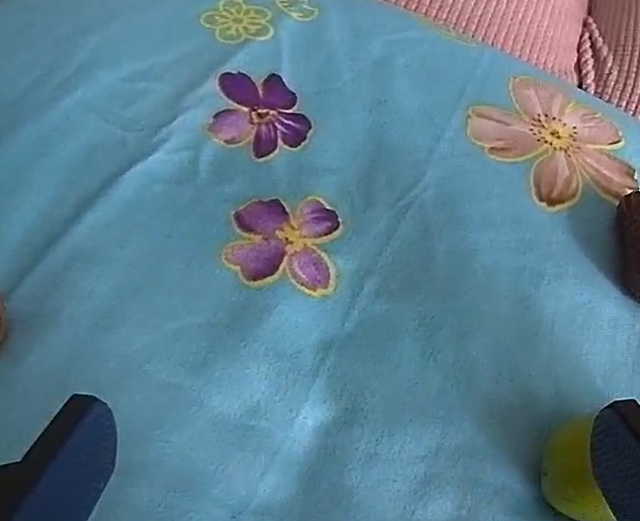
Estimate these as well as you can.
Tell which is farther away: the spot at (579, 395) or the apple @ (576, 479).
The spot at (579, 395).
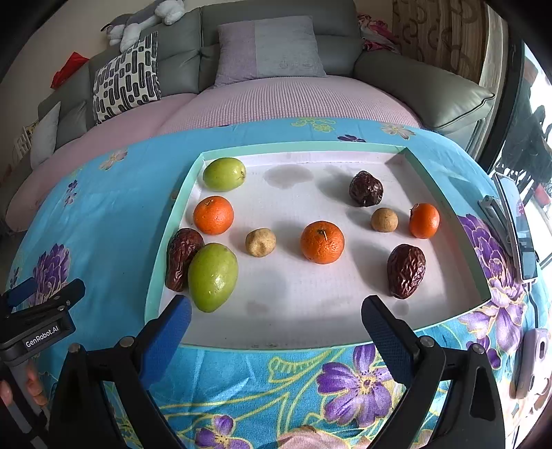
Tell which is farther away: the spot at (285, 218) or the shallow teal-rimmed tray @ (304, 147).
The shallow teal-rimmed tray @ (304, 147).
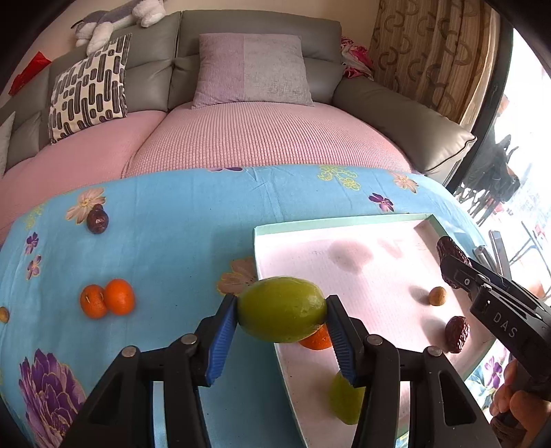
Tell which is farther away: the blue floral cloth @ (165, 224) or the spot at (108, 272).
The blue floral cloth @ (165, 224).
